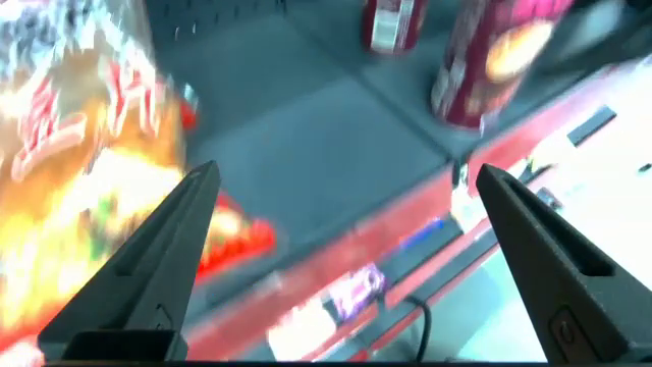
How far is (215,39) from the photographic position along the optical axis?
0.385 m

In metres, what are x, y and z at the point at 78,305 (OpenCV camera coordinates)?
(-0.053, 0.024, 0.072)

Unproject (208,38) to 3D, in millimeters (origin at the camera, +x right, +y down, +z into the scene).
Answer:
(-134, -177, 387)

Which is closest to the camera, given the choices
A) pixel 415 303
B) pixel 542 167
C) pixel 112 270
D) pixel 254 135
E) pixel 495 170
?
pixel 112 270

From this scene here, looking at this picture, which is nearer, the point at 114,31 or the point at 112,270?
the point at 112,270

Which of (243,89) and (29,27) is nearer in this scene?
(29,27)

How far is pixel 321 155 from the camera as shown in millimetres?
293

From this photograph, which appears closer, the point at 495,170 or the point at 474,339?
the point at 495,170

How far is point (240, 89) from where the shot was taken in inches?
13.38

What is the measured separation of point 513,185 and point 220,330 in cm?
19.5

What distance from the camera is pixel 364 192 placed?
0.891 feet

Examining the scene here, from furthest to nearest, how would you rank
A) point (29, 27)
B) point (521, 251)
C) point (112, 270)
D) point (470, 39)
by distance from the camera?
point (470, 39) > point (29, 27) > point (521, 251) > point (112, 270)

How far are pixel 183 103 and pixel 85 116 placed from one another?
0.388 feet

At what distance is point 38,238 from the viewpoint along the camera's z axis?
19.1 cm

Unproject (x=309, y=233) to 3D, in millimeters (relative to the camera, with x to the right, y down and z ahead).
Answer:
(-12, 31, 249)

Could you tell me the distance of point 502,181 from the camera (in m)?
0.116

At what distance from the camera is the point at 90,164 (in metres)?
0.194

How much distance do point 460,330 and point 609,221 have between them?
803 millimetres

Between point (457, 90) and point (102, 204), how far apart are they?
0.900 feet

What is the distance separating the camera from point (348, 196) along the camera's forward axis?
10.58 inches

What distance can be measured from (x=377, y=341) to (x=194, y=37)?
88.5 centimetres

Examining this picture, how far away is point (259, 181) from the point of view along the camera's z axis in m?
0.276

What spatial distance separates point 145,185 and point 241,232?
6.8 cm
